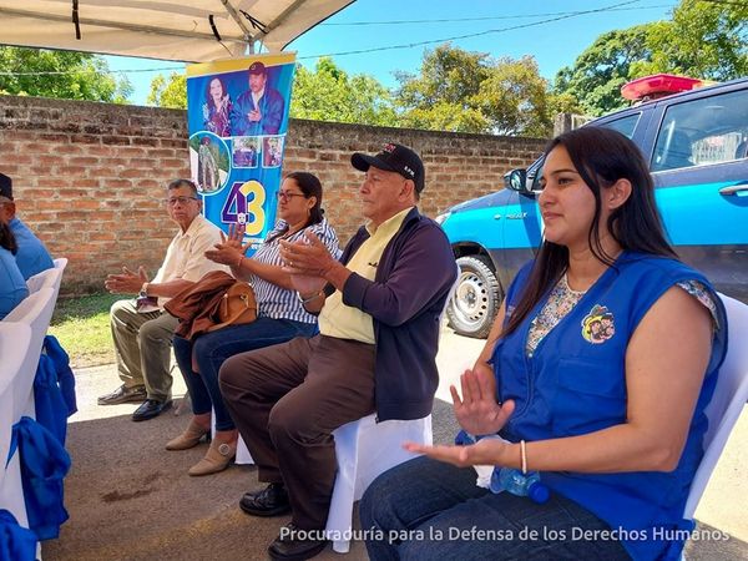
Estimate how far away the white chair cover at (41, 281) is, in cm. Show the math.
Opposite edges: (27, 285), (61, 274)
True size ≈ 15.6 cm
Size in the image = √((61 − 27)² + (285 − 274)²) = 36 px
Focal length ≈ 580 px
Depth = focal length × true size ÷ size in the image = 580 × 15.6 ÷ 36 = 251.3 cm
